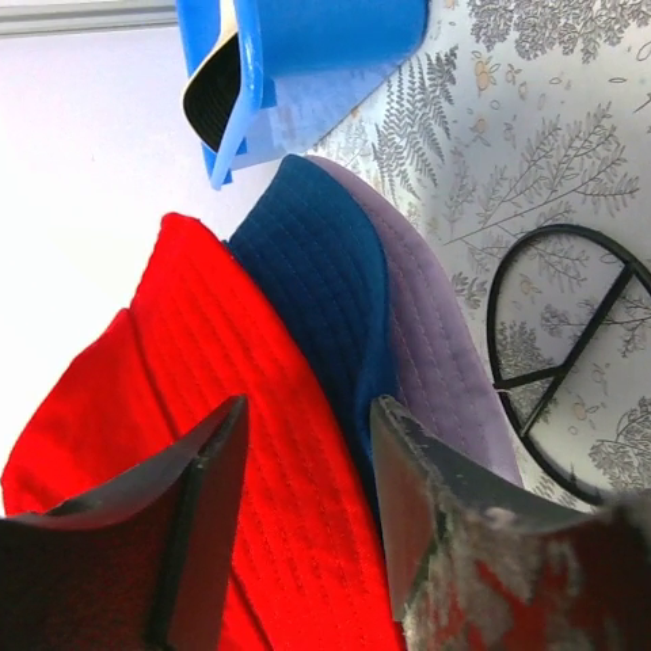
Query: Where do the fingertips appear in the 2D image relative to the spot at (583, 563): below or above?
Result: Above.
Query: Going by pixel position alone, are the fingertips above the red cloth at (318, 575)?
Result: Yep.
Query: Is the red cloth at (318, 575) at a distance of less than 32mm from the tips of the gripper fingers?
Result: Nope.
